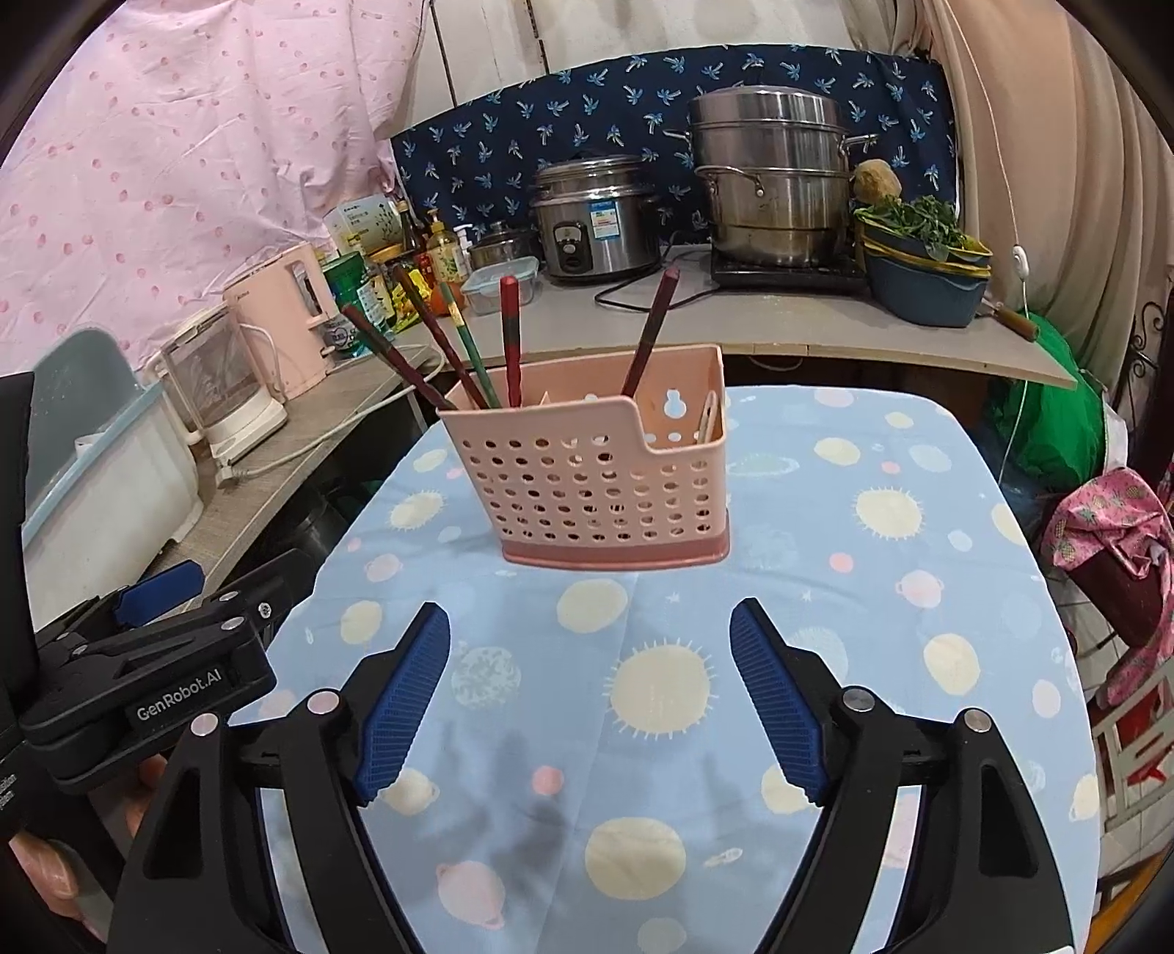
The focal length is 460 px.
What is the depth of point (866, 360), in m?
0.518
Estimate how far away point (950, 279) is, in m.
0.444
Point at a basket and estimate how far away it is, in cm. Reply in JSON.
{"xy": [596, 478], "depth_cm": 29.2}
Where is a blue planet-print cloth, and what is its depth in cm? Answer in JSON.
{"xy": [593, 793], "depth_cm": 21.8}
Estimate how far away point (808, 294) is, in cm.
65.6
